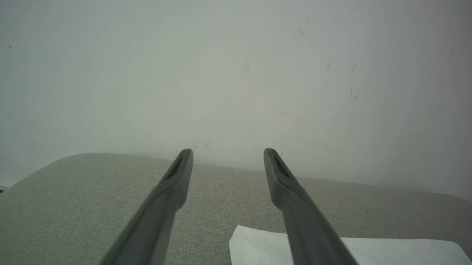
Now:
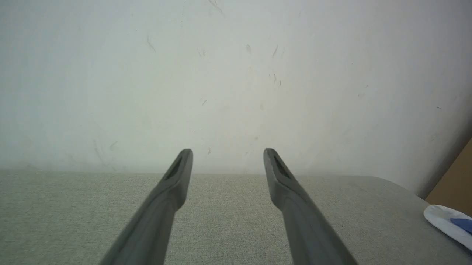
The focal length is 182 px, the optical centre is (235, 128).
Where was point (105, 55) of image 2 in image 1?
[212, 74]
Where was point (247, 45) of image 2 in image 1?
[326, 64]
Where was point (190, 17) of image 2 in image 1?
[279, 44]
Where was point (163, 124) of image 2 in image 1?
[247, 129]
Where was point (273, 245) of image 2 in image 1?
[355, 236]
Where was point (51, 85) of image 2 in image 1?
[172, 96]
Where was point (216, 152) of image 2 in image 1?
[288, 156]
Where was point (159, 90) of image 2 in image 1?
[247, 102]
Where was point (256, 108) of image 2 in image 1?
[329, 119]
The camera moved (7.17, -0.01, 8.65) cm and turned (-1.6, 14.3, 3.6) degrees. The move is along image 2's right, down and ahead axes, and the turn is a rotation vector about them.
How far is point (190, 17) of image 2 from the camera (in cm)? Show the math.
Match in image 1: (279, 44)
Lens distortion: small
With the camera's turn undone = (279, 44) rotated by (1.6, -14.3, -3.6) degrees = (228, 39)
Disparity in x = 228 - 190 = 38 px
Pixels from centre = 228 - 235 = -7 px
Depth = (focal length · move right - pixels from centre · move ahead) / disparity = (182 · 7.17 - (-7) · 8.65) / 38 = (1304.94 - (-60.55)) / 38 = 1365.49 / 38 = 35.9 cm
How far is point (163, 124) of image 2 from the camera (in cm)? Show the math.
Match in image 1: (247, 129)
Lens distortion: small
With the camera's turn undone = (247, 129) rotated by (1.6, -14.3, -3.6) degrees = (201, 125)
Disparity in x = 201 - 163 = 38 px
Pixels from centre = 201 - 235 = -34 px
Depth = (focal length · move right - pixels from centre · move ahead) / disparity = (182 · 7.17 - (-34) · 8.65) / 38 = (1304.94 - (-294.1)) / 38 = 1599.04 / 38 = 42.1 cm
